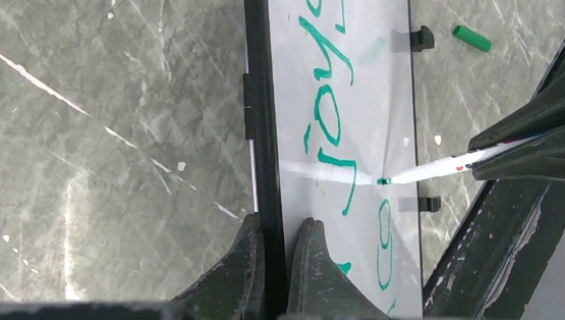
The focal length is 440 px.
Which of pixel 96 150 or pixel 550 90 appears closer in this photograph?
pixel 550 90

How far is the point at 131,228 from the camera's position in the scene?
0.335 meters

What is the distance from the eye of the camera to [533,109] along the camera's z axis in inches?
8.16

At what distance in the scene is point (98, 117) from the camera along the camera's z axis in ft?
1.079

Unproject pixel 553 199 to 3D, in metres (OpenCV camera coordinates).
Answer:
(0.302, 0.043, 0.468)

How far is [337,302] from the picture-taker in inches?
3.15

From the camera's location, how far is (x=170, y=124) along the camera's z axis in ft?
1.131

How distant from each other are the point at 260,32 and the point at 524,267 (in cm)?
45.1

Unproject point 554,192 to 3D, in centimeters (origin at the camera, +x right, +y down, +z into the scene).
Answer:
(30.3, 3.5, 46.9)

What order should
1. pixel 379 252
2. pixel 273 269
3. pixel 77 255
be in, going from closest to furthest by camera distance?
pixel 273 269 < pixel 379 252 < pixel 77 255

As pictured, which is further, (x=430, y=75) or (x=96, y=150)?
(x=430, y=75)

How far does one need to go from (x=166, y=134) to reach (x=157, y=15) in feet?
0.293

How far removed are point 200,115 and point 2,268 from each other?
174mm

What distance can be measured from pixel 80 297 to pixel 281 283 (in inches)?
11.22

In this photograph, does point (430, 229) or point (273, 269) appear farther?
point (430, 229)

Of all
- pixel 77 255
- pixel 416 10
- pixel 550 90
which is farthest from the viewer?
pixel 416 10

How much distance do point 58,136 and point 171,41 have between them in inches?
4.23

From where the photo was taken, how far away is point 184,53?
34.8cm

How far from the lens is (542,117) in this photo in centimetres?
20.5

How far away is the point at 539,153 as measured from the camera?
0.202 metres

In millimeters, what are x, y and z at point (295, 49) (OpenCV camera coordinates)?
(5, -36, 145)

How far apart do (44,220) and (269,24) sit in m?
0.264

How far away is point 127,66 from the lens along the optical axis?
13.20 inches
